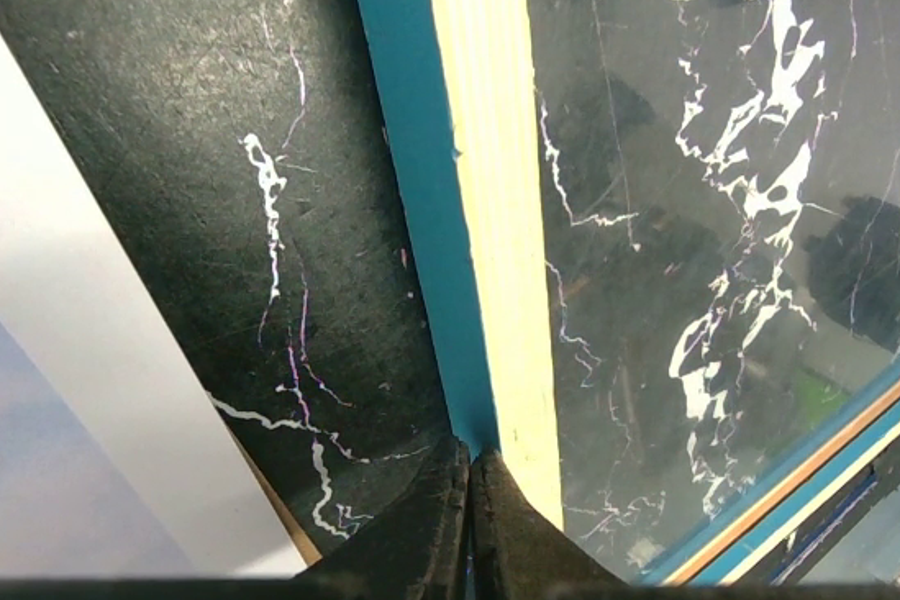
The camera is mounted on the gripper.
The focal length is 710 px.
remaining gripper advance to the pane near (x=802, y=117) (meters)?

0.085

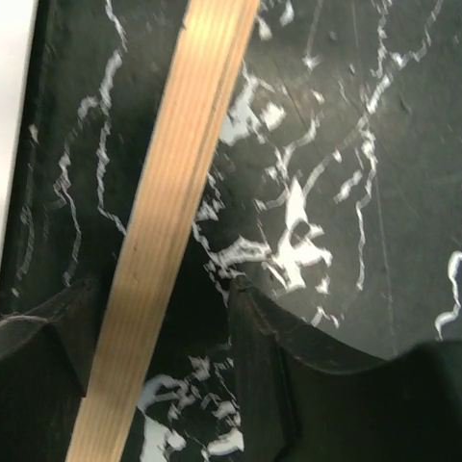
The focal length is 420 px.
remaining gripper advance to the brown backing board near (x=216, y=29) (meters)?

0.043

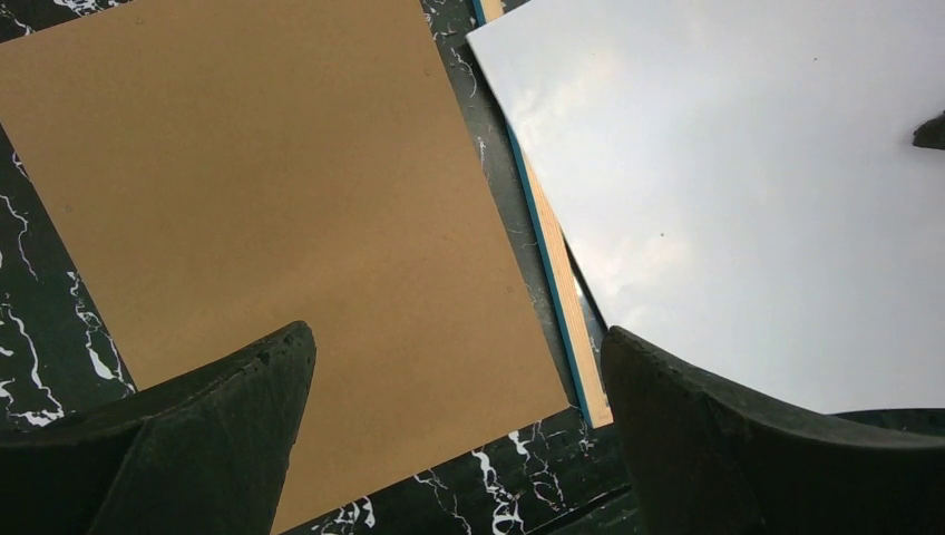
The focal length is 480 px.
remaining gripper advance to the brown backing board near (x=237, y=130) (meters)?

0.221

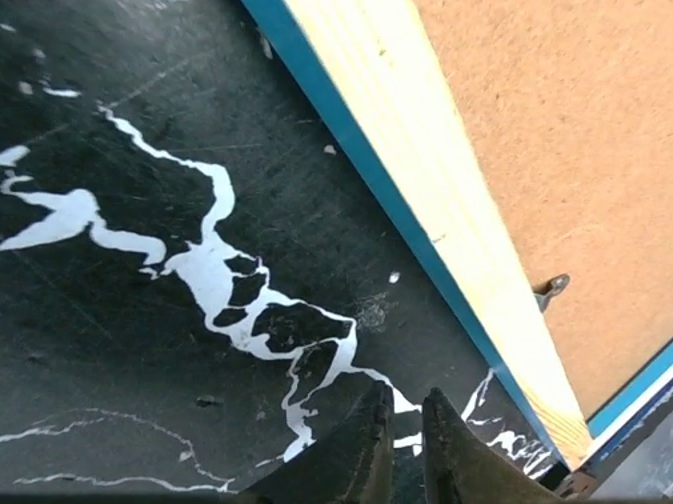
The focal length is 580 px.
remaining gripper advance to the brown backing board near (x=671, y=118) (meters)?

0.051

